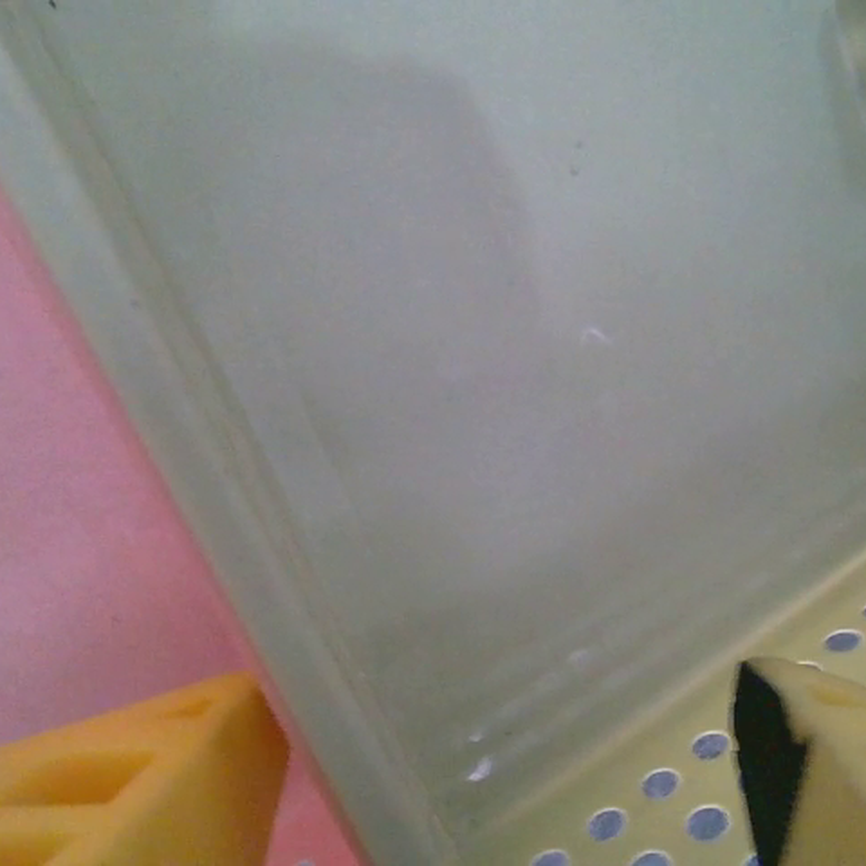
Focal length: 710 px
* **sideways alignment to the pink basket at (49,507):** Left: 3 inches.
